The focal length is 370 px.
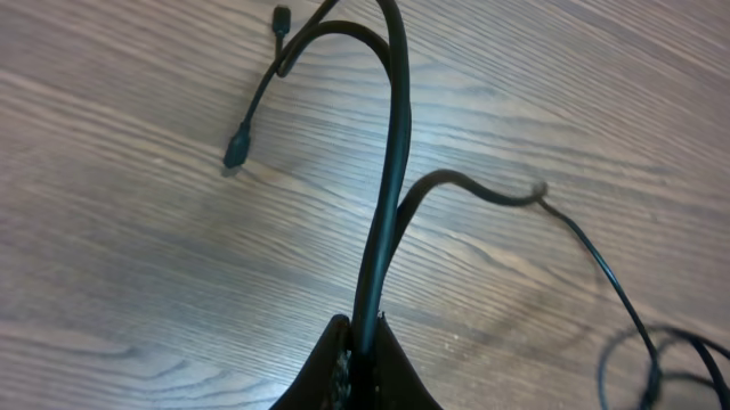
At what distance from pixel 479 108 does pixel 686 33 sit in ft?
0.668

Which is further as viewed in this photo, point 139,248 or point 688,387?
point 688,387

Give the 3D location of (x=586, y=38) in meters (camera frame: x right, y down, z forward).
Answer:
(0.185, -0.141, 0.308)

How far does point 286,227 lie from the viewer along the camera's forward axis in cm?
28.4

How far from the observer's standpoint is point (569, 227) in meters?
0.323

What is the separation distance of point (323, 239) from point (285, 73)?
5.03 inches

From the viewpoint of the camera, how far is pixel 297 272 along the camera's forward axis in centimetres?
28.9

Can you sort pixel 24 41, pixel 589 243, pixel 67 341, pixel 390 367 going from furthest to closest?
pixel 589 243 → pixel 67 341 → pixel 24 41 → pixel 390 367

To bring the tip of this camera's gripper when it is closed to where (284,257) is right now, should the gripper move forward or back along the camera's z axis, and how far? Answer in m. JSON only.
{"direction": "forward", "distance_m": 0.191}

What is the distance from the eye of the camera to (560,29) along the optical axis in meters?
0.303

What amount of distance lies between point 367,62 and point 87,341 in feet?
0.965

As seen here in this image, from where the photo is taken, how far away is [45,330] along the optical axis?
265 mm

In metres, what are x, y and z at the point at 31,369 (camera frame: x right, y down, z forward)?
(-0.242, 0.118, 0.265)

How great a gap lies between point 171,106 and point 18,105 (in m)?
0.097

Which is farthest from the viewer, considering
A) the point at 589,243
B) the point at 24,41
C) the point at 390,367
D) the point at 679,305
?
the point at 679,305

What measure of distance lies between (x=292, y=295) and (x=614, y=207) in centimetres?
29.0

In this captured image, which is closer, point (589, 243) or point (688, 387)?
point (589, 243)

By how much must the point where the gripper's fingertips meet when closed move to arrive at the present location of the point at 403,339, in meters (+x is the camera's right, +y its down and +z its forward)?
(0.032, 0.078, 0.214)

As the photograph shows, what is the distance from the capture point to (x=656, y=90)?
323 mm

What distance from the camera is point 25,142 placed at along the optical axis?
0.821 feet

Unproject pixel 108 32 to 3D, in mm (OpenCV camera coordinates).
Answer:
(-177, -119, 251)

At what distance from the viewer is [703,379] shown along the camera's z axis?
1.195 ft

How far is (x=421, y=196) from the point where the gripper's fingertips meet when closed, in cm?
20.7

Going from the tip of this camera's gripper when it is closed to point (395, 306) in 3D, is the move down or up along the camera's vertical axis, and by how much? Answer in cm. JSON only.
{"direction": "down", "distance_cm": 5.0}

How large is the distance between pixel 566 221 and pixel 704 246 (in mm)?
151

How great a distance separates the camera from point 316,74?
10.88 inches

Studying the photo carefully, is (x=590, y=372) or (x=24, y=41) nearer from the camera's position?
(x=24, y=41)
